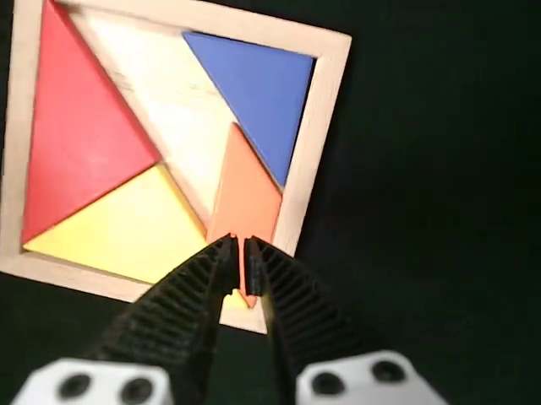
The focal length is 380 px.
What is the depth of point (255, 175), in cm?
15.4
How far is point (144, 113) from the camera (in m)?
0.154
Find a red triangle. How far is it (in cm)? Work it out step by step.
Location: (90, 143)
Opposite edges: (34, 121), (143, 131)
Size in pixels = √((143 − 34)² + (131 − 121)²) = 109 px
Actual size ≈ 4.3 cm
Depth = focal length × actual size ÷ size in pixels = 380 × 4.3 ÷ 109 = 15.0 cm
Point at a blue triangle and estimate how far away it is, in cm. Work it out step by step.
Location: (262, 80)
Opposite edges: (231, 110), (312, 59)
Size in pixels = √((312 − 231)² + (110 − 59)²) = 96 px
Actual size ≈ 3.5 cm
Depth = focal length × actual size ÷ size in pixels = 380 × 3.5 ÷ 96 = 13.9 cm
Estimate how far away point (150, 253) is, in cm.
16.3
